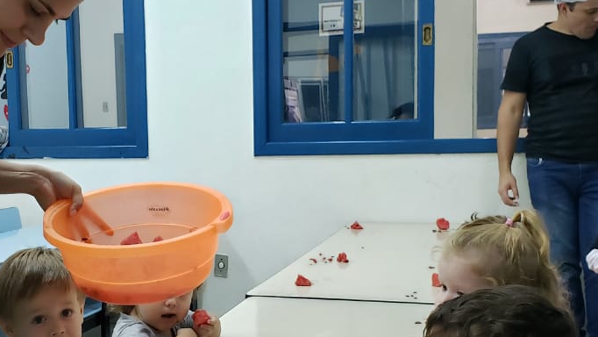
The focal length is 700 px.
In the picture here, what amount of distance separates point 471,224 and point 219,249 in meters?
2.24

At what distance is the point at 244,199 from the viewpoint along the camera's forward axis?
3.73 m

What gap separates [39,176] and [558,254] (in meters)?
2.58

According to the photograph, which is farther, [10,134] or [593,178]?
[10,134]

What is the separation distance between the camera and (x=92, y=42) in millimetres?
3869

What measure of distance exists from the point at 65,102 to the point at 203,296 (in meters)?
1.36

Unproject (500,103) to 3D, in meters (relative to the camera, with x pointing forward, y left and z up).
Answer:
(3.55, -0.96, 0.31)

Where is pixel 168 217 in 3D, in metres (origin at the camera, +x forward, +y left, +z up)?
(1.59, 0.30, -0.11)

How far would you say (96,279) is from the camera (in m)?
1.20

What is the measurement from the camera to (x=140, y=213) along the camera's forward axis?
5.23 ft

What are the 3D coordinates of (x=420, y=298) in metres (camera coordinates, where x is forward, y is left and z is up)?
(2.06, -0.34, -0.37)

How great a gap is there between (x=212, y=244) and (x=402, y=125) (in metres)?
2.43

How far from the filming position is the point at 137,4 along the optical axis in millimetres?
3719

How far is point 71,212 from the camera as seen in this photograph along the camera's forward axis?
1.46 m

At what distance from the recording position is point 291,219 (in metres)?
3.69

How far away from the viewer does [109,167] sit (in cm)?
381

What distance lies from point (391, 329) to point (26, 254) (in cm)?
90

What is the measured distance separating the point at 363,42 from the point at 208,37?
2.65ft

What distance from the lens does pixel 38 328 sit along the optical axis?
151cm

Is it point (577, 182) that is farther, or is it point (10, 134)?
point (10, 134)
